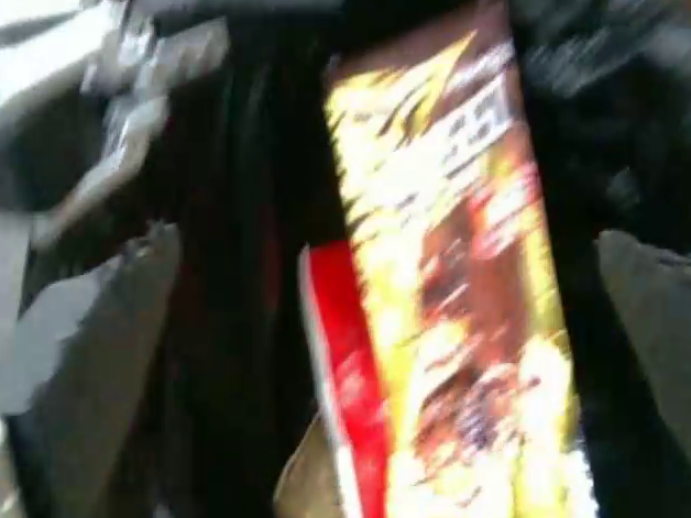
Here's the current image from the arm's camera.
The point at <662, 112> is how far from the point at <583, 47> in centimeters? Roughly is fine. Answer in a sentence.
Answer:
I'd say 3 cm.
How far back from the lens is the point at <73, 223> in centimeters? Roughly is fine. Answer in a sentence.
Answer:
It's about 18 cm away.
how far apart the point at <643, 173> and the point at <73, 223>
[centimeters] Roughly is fine. Tell me briefly.
Answer:
Looks like 21 cm.
How far does the point at <642, 57> sit from the point at <95, 226> in centimeters? Roughly is fine. Tell me briefly.
Answer:
About 20 cm apart.
